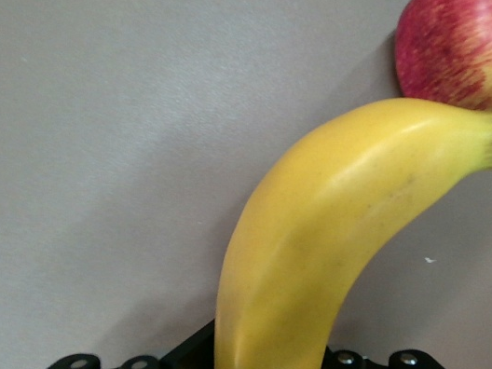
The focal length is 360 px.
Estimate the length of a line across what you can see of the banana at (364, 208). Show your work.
Physical span ~ 10.7 cm
Edges: (215, 361), (462, 109)
Span in the image = sqrt((462 - 215)**2 + (361 - 109)**2) = 353 px
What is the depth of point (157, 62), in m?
0.152
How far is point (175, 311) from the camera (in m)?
0.162
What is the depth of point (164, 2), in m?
0.150
